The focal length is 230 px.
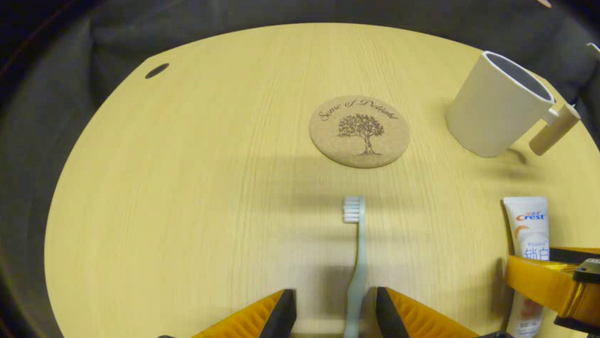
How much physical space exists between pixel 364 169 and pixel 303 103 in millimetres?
105

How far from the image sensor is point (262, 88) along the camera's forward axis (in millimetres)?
255

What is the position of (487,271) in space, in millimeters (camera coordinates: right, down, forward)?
(160, 93, 124)

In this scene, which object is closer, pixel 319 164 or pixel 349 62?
pixel 319 164

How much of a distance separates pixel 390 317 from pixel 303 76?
0.919 feet

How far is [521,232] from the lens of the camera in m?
0.117

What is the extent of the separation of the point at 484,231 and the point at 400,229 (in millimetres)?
86

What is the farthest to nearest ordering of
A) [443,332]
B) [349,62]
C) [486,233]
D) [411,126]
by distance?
[349,62] > [411,126] > [486,233] > [443,332]

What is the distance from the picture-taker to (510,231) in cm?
13.9

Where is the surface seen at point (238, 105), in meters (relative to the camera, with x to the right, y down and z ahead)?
(-0.070, -0.084, 0.244)

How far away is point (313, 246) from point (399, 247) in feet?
0.215

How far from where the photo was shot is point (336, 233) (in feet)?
0.524

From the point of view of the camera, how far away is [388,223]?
0.521 feet

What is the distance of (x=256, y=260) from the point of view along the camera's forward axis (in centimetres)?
15.5

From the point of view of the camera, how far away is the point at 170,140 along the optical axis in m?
0.232

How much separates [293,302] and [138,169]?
233mm

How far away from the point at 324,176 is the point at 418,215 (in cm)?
8.5

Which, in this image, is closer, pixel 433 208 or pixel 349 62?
pixel 433 208

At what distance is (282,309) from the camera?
4.11 inches

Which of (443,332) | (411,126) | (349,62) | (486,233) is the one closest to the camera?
(443,332)

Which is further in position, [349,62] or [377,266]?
[349,62]

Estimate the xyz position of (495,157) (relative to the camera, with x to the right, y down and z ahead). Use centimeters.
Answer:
(21.2, -2.6, 18.3)

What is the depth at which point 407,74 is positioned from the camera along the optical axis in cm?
25.7
